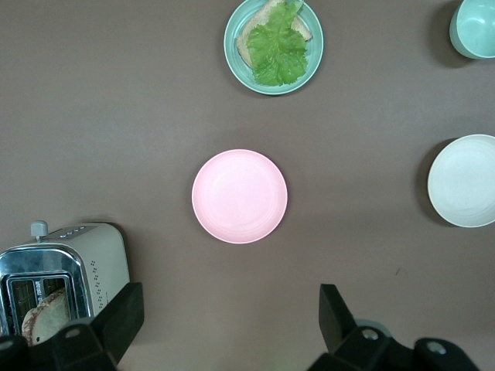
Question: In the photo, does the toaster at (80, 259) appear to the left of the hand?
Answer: Yes

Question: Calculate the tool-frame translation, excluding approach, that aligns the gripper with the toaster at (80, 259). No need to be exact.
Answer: Left by 27 cm, down by 8 cm

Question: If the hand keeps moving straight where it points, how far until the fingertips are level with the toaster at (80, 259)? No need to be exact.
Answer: 32 cm

